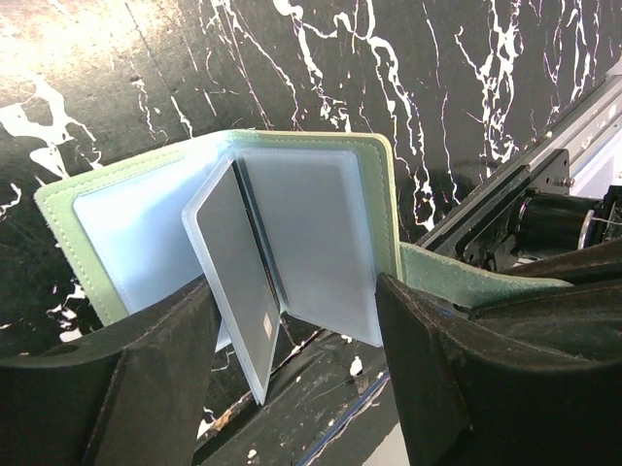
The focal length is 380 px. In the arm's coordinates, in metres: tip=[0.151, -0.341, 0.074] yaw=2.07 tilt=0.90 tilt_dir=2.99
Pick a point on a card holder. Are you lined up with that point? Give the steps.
Card holder: pixel (136, 223)
Where the gripper would land, going straight down: (258, 265)
Error right in the image ≈ -0.047 m
Error up in the image ≈ 0.021 m
Image right, in the arm's axes = (cos(yaw), sin(yaw)) = (cos(2.07), sin(2.07)) = (-0.479, 0.878)
Image up, in the arm's axes = (-sin(yaw), cos(yaw)) = (-0.878, -0.479)
Move = error right × image right + error up × image up = -0.047 × (-0.479, 0.878) + 0.021 × (-0.878, -0.479) = (0.004, -0.051) m
Target = tip + move = (0.151, -0.341) + (0.004, -0.051) = (0.155, -0.392) m
Distance to move = √(0.004² + (-0.051)²) = 0.051 m
Lined up (within 0.02 m)? 0.051 ≥ 0.02, so no
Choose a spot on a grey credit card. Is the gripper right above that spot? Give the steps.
Grey credit card: pixel (233, 252)
Where the gripper would land, going straight down: (258, 265)
Error right in the image ≈ -0.019 m
Error up in the image ≈ 0.011 m
Image right, in the arm's axes = (cos(yaw), sin(yaw)) = (cos(2.07), sin(2.07)) = (-0.479, 0.878)
Image up, in the arm's axes = (-sin(yaw), cos(yaw)) = (-0.878, -0.479)
Move = error right × image right + error up × image up = -0.019 × (-0.479, 0.878) + 0.011 × (-0.878, -0.479) = (-0.001, -0.022) m
Target = tip + move = (0.151, -0.341) + (-0.001, -0.022) = (0.150, -0.363) m
Distance to move = √((-0.001)² + (-0.022)²) = 0.022 m
Lined up (within 0.02 m)? 0.022 ≥ 0.02, so no
